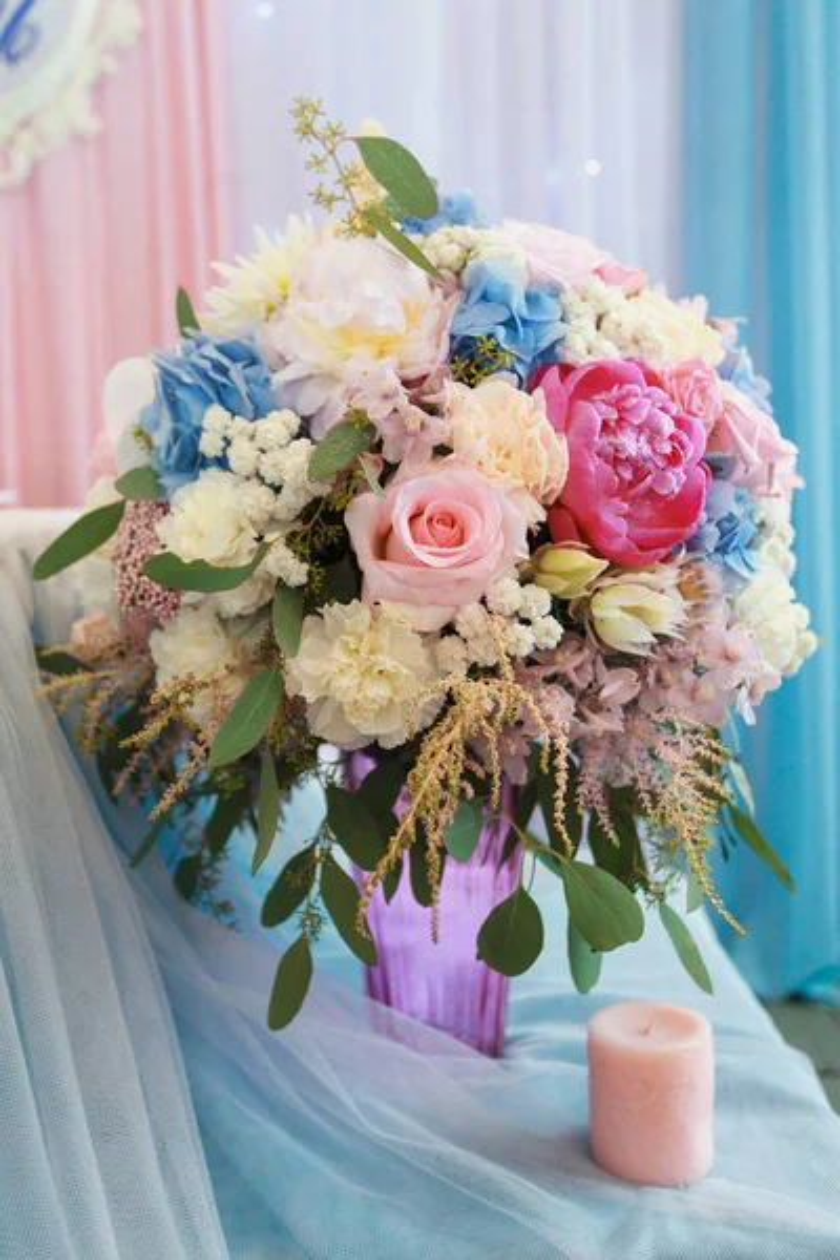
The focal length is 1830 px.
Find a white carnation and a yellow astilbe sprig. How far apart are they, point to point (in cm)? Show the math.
White carnation: at (362, 677), depth ~ 82.9 cm
Yellow astilbe sprig: at (456, 763), depth ~ 80.5 cm
Difference across the image ~ 5.7 cm
Depth difference = 82.9 - 80.5 = 2.4 cm
Distance = sqrt(difference across the image**2 + depth difference**2) = sqrt(5.7**2 + 2.4**2) = 6.2 cm
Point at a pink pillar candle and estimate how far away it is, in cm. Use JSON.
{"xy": [652, 1093], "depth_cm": 91.4}
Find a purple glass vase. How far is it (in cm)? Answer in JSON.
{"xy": [454, 956], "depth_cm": 101.0}
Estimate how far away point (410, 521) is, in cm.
83.9
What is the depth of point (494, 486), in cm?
83.7
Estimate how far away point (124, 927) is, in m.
0.918
